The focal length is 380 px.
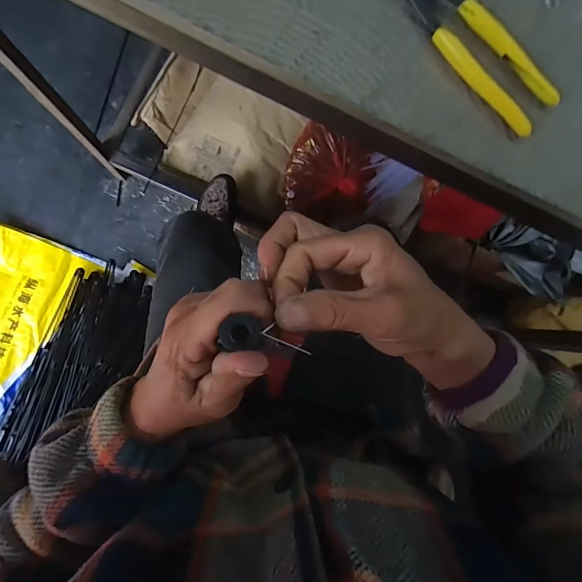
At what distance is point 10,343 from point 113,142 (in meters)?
0.597

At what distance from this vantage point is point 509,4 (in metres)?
0.319

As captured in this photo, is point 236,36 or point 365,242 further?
point 236,36

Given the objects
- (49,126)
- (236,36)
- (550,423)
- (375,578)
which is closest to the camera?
(375,578)

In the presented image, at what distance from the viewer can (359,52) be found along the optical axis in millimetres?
293

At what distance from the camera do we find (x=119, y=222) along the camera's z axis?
1.047 m

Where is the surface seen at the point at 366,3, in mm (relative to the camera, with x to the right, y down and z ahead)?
(59, -221, 298)

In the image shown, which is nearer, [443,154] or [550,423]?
[550,423]

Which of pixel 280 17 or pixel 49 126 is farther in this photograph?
pixel 49 126

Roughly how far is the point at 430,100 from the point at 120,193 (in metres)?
0.968

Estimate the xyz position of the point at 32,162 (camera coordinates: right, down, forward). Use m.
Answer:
(-0.694, -0.343, 1.026)

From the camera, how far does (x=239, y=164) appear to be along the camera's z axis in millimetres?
974

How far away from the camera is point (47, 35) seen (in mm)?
1041

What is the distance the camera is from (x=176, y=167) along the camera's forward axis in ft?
3.190

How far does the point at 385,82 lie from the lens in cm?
29.5

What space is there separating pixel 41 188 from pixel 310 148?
28.60 inches

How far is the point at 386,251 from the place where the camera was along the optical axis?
0.637 feet

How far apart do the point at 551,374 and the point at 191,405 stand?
0.223 metres

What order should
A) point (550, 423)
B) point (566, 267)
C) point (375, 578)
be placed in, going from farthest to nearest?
point (566, 267), point (550, 423), point (375, 578)

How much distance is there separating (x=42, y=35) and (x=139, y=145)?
36.8 centimetres

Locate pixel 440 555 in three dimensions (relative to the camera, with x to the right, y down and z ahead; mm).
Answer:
(85, 151, 208)

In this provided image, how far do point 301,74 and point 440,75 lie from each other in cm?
11.1

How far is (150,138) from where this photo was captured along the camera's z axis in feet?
3.560
